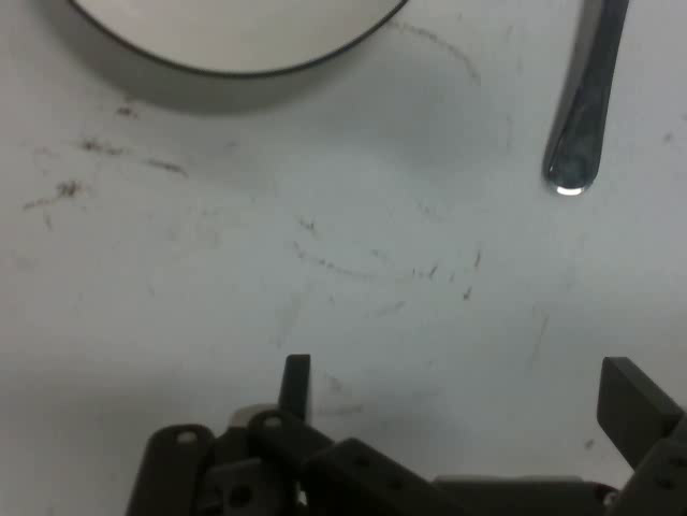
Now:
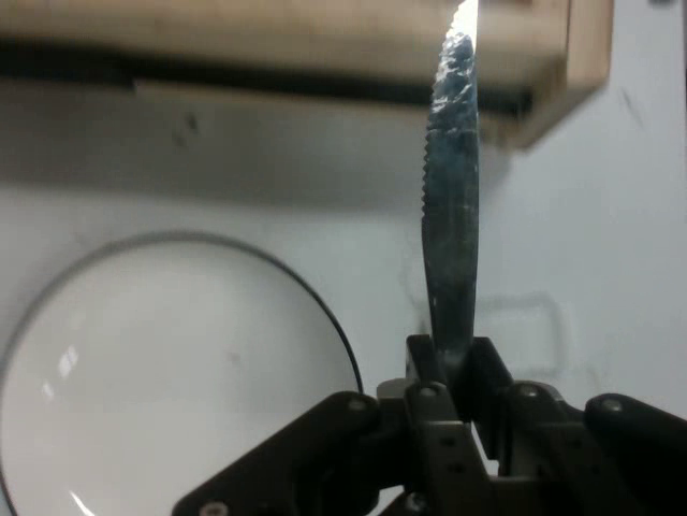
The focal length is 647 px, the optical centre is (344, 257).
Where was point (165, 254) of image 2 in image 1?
out of view
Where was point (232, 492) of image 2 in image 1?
on the gripper
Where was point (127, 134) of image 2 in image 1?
out of view
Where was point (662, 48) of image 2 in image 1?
out of view
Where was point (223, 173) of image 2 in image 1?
out of view
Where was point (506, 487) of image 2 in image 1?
on the gripper
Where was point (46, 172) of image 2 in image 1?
out of view
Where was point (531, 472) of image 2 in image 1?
on the gripper
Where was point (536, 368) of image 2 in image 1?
out of view
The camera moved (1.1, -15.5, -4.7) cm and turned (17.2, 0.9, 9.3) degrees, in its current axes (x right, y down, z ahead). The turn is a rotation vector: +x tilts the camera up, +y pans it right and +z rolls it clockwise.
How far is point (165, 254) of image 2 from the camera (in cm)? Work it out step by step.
Same point in image 1: out of view, so can't triangulate
Estimated depth ≈ 36.0 cm
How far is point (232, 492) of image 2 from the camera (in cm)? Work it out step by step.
Same point in image 1: it moves with the camera, so can't triangulate
Estimated depth ≈ 10.3 cm
